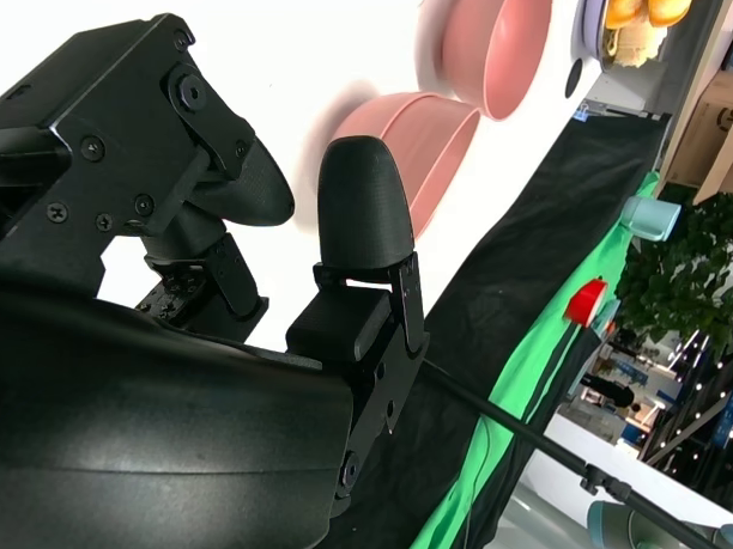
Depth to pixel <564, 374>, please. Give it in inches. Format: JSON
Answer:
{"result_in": 51.6}
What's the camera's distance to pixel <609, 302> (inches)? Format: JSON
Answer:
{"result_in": 48.4}
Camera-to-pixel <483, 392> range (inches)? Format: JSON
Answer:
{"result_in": 33.4}
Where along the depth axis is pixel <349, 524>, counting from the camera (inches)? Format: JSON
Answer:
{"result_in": 32.0}
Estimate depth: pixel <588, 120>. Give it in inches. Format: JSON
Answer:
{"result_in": 38.1}
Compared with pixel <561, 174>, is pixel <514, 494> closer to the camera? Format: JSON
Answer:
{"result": false}
